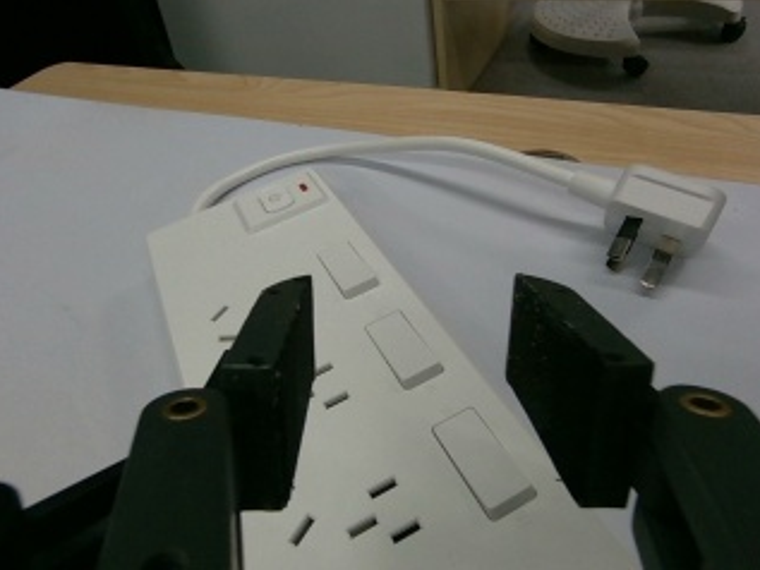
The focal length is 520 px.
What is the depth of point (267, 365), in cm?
7.3
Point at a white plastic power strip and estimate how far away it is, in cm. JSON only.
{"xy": [430, 492], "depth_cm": 13.5}
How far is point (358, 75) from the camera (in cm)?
150.9
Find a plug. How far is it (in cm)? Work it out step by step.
Position in the image: (662, 209)
Endpoints: (607, 201), (699, 247)
Size in the image = √((699 − 607)² + (247 − 201)²) = 103 px
Real size ≈ 3.7 cm
Depth = focal length × real size / size in the image = 520 × 3.7 / 103 = 18.7 cm
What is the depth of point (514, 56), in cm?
173.2
